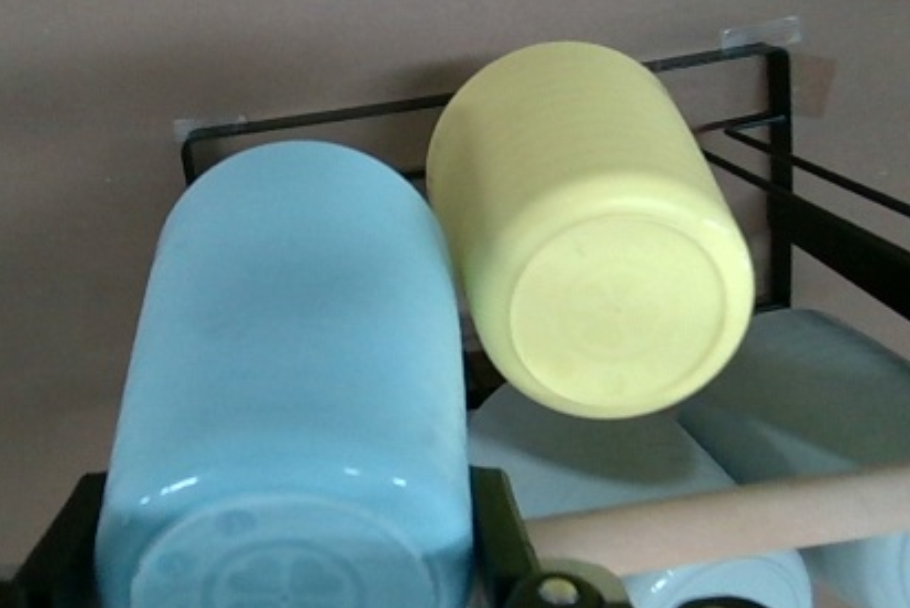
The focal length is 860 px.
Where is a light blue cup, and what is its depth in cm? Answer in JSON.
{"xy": [286, 527], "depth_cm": 11.9}
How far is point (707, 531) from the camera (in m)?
0.17
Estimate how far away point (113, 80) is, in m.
0.32
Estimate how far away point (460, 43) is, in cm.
31.9
